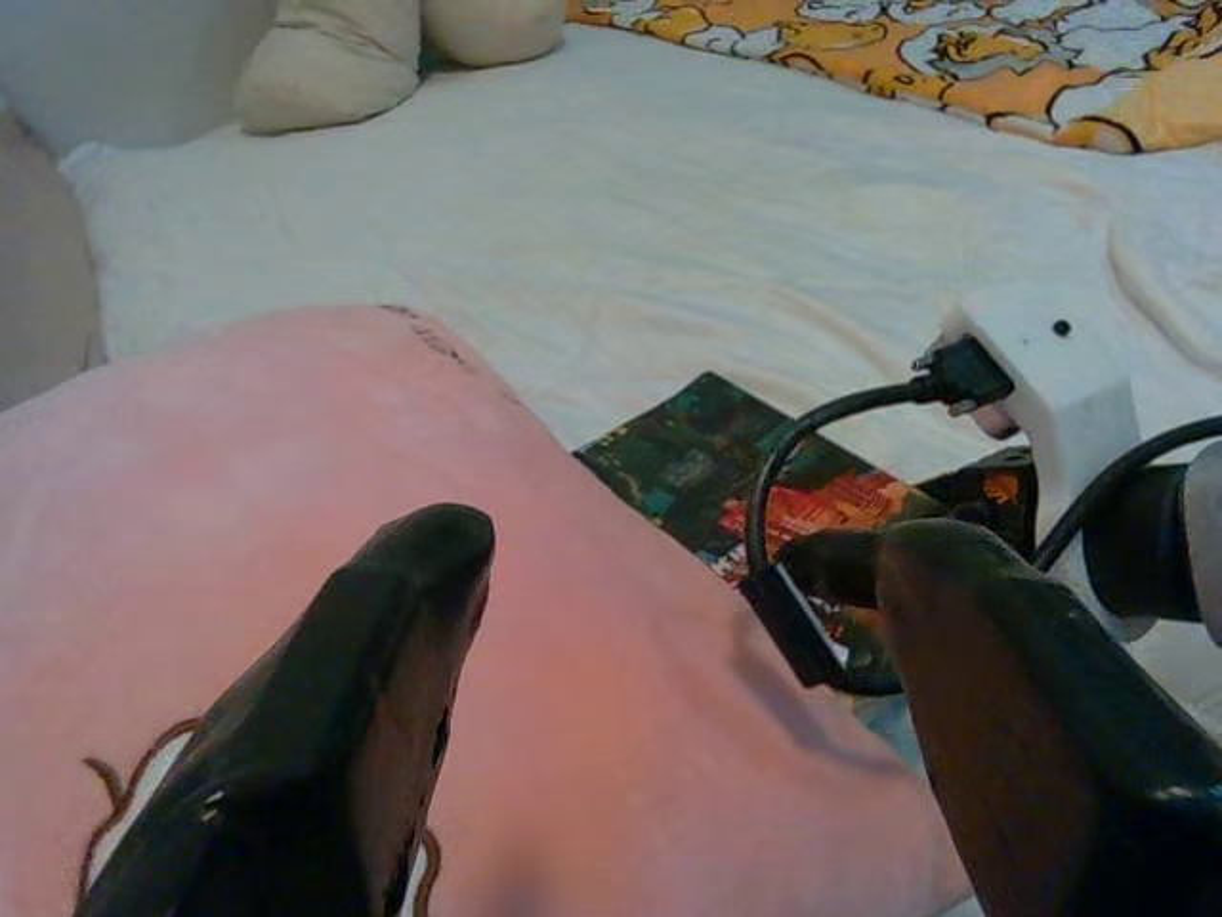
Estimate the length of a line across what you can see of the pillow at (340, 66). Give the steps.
True size ~ 20.8 cm
Opposite edges: (247, 66), (417, 66)
Apparent size = 417 - 247 = 170 px
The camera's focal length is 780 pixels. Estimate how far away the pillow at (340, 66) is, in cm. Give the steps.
Distance = focal length * true size / apparent size = 780 * 20.8 / 170 = 95.4 cm
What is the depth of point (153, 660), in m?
0.196
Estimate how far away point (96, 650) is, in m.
0.201
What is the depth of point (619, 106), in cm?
90.5
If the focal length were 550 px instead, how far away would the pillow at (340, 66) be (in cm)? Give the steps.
Distance = focal length * true size / apparent size = 550 * 20.8 / 170 = 67.3 cm
